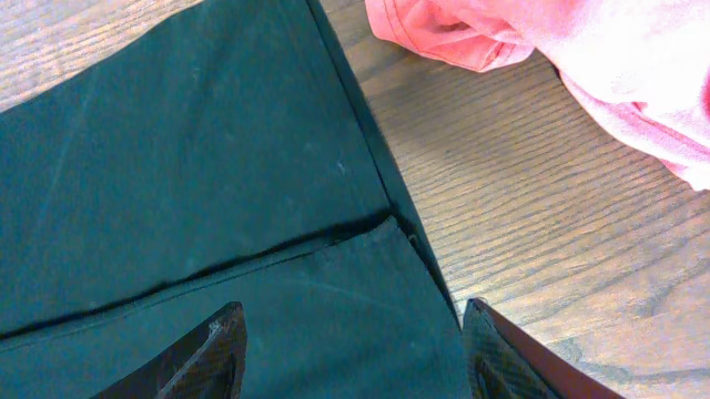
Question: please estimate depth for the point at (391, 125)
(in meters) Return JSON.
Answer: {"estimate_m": 0.229}

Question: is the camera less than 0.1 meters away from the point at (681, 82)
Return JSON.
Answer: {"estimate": false}

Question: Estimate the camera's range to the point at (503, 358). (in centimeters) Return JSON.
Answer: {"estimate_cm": 7.1}

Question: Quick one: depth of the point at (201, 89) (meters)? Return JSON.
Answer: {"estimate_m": 0.244}

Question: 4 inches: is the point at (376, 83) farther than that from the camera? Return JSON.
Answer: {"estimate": true}

